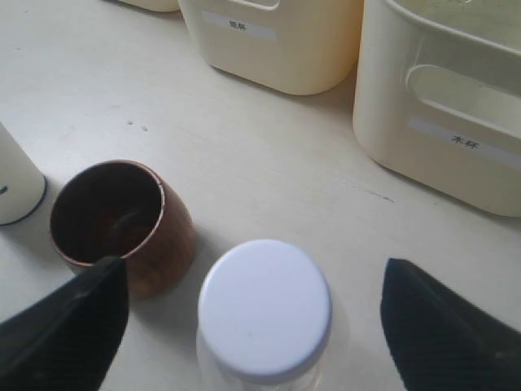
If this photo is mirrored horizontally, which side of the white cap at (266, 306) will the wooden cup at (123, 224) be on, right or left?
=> Right
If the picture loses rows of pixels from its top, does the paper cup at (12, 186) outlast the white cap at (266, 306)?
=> No
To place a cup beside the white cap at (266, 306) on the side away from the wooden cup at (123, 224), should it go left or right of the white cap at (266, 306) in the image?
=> Right
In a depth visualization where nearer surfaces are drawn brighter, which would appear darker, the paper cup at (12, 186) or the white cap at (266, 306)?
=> The paper cup
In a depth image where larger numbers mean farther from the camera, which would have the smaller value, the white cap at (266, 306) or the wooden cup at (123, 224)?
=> The white cap
